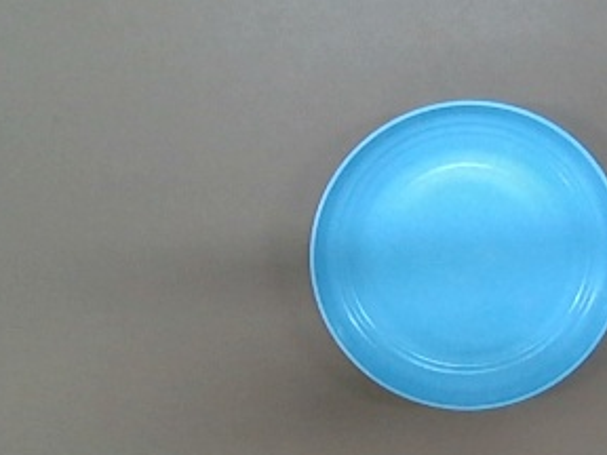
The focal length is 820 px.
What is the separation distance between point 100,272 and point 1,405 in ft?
0.40

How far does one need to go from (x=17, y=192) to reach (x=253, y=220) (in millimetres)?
152

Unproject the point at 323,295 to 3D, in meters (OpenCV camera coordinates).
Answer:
(0.013, 0.044, 0.520)

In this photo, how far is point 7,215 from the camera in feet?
1.86

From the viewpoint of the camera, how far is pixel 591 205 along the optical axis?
0.49 meters

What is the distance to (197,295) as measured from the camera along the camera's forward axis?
1.824 feet

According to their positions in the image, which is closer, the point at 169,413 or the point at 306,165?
the point at 306,165

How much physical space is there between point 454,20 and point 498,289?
171 millimetres

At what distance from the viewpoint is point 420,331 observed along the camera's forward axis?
529 mm

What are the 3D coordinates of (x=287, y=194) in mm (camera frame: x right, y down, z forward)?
(-9, -20, 535)

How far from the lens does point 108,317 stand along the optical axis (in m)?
0.57

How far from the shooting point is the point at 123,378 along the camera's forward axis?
57.4 centimetres

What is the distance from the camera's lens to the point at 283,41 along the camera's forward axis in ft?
1.70

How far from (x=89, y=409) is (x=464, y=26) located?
0.36 m

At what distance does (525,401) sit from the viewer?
0.53 m

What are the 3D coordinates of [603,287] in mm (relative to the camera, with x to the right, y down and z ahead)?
(189, 37, 494)

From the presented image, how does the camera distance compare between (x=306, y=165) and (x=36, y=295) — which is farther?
(x=36, y=295)

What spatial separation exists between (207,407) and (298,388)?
6.4 centimetres

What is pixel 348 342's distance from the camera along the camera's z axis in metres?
0.52

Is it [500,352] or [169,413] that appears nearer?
[500,352]

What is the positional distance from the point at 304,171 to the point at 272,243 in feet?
0.17
